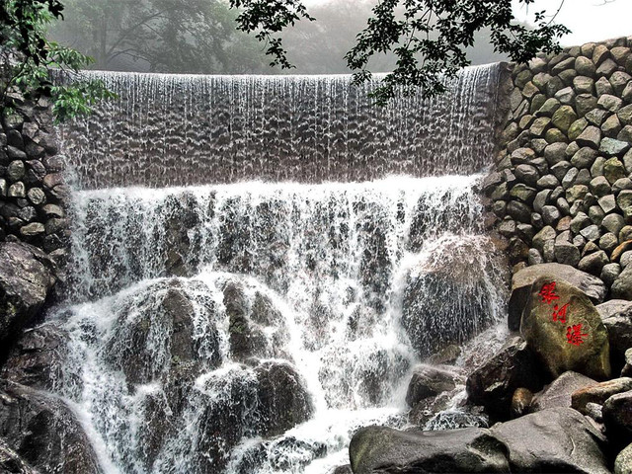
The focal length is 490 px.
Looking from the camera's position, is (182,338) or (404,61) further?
(182,338)

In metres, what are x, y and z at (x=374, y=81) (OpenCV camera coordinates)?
(1.47, -3.90, 12.27)

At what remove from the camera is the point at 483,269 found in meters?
9.64

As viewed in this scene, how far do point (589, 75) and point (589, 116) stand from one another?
0.92m

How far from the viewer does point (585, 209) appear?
9062 millimetres

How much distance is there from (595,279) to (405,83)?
16.3 ft

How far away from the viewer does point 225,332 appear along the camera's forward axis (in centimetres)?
898

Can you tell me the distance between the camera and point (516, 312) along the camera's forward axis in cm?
847

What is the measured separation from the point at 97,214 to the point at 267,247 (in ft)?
12.1

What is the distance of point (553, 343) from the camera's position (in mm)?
6898

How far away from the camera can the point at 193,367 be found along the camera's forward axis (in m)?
8.40

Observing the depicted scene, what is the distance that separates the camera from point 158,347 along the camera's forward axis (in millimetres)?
8625

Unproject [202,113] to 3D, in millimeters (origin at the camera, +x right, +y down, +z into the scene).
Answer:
(-2817, -3088, 12195)

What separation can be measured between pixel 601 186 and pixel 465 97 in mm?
4047

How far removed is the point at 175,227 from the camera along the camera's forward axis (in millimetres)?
10594

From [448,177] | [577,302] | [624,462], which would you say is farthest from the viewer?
[448,177]

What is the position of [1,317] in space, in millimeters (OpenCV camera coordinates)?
(-4995, 1278, 7773)

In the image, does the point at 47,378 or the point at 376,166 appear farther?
the point at 376,166

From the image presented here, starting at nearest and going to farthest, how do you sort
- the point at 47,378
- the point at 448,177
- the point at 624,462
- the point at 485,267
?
1. the point at 624,462
2. the point at 47,378
3. the point at 485,267
4. the point at 448,177

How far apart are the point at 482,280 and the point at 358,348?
107 inches

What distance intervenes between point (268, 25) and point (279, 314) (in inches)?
251

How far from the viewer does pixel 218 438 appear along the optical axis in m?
7.61

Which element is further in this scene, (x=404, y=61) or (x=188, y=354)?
(x=188, y=354)
